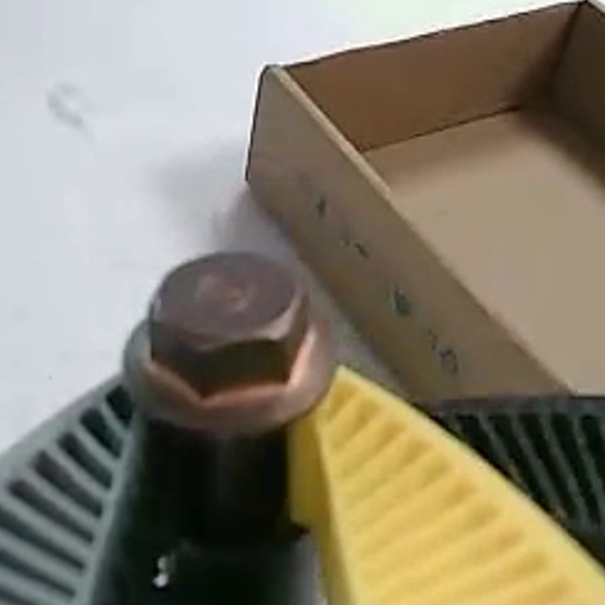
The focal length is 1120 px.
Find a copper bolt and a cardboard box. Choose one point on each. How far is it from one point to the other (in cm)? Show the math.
Copper bolt: at (231, 358), depth: about 11.4 cm
Cardboard box: at (534, 209), depth: about 52.2 cm
Difference across the image: about 11.9 cm
Depth difference = 52.2 - 11.4 = 40.8 cm
Distance = sqrt(difference across the image^2 + depth difference^2) = sqrt(11.9^2 + 40.8^2) = 42.5 cm
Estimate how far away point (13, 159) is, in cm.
48.8
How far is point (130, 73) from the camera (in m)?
0.552
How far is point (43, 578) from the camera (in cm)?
9.2
